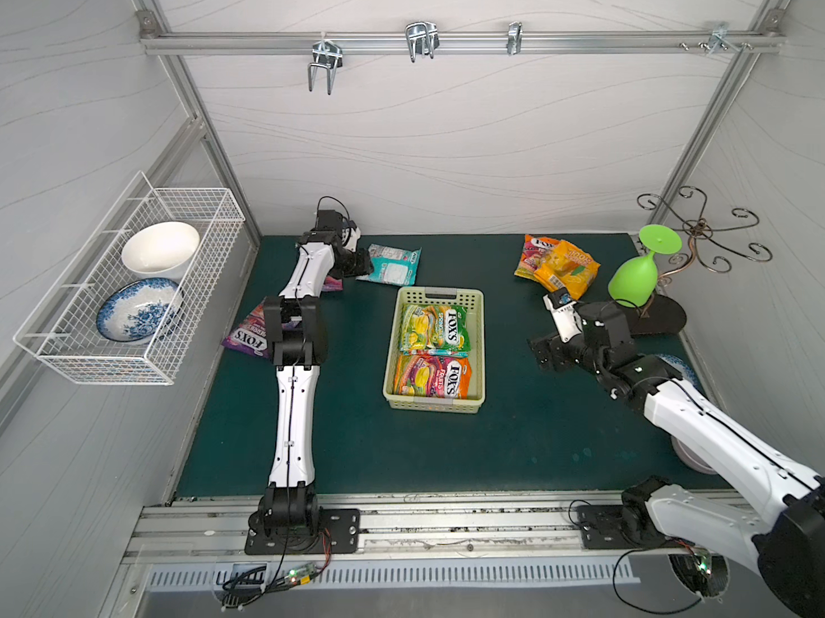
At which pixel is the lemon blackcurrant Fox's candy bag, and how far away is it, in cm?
(442, 376), 93.0 cm
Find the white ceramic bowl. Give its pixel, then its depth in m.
(151, 249), 0.786 m
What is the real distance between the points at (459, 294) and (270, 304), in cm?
47.1
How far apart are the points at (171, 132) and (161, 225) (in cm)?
29.5
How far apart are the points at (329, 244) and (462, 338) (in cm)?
37.8
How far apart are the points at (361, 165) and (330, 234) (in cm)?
28.6
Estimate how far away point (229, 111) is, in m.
0.956
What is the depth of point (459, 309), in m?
1.038
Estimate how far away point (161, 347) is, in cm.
57.5
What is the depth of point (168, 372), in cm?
59.1
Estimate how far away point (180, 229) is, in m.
0.720
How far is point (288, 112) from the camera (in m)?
0.961
